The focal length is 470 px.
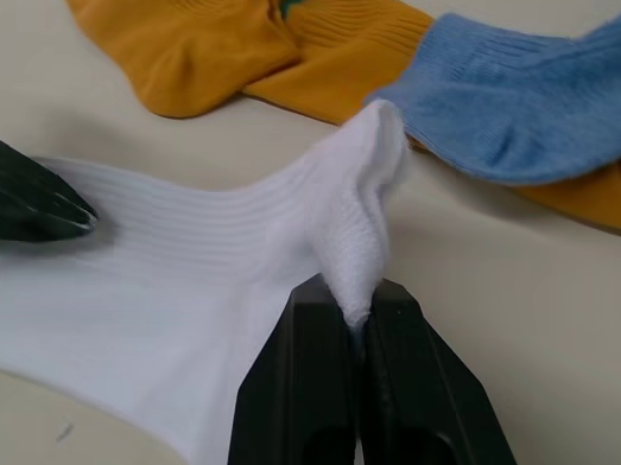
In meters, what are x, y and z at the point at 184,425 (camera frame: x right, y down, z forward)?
(-0.035, 0.054, 0.127)

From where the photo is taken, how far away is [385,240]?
8.8cm

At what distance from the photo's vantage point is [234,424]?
0.199 ft

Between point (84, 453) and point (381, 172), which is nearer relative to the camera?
point (381, 172)

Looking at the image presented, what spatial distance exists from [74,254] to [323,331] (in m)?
0.130

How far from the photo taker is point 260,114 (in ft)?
0.650

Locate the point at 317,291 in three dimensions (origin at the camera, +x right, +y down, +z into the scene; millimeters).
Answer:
(1, 10, 77)

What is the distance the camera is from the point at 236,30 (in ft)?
0.688

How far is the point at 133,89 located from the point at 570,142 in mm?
188

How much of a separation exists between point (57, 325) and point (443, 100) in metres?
0.153

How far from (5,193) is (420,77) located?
148mm

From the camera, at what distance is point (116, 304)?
0.151 m

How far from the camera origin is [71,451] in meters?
0.133

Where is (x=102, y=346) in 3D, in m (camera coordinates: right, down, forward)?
(-0.066, 0.036, 0.145)

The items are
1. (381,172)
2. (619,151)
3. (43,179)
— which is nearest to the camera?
(381,172)

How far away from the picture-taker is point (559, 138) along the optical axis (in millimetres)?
140

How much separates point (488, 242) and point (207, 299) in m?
0.090

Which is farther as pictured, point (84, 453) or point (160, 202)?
point (160, 202)

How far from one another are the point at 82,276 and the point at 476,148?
13.9 cm

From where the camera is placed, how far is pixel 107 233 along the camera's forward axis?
166 millimetres

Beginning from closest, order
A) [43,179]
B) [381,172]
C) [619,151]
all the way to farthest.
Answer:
[381,172], [619,151], [43,179]

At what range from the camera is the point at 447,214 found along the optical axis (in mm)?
156

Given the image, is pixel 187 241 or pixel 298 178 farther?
pixel 187 241
